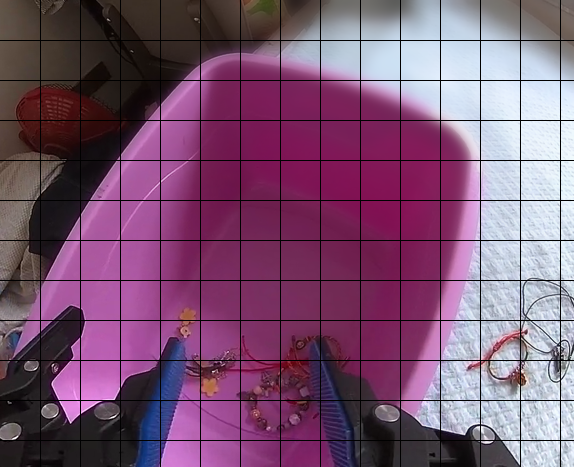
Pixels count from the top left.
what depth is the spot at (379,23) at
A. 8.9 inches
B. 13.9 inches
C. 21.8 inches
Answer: C
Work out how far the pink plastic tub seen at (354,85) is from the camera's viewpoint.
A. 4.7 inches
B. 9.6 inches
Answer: B
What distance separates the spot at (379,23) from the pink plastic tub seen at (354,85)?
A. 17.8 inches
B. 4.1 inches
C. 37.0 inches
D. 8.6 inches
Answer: A
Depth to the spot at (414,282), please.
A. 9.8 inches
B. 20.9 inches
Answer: A
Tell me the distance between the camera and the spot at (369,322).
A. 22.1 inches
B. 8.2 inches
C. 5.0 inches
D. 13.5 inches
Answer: D
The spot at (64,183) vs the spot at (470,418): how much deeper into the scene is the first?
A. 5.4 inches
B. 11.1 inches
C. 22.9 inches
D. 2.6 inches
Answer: B
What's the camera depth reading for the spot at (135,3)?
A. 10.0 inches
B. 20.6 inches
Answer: B
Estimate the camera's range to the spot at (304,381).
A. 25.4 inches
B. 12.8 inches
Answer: B
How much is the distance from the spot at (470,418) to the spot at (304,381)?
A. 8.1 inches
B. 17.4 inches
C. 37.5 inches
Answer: A
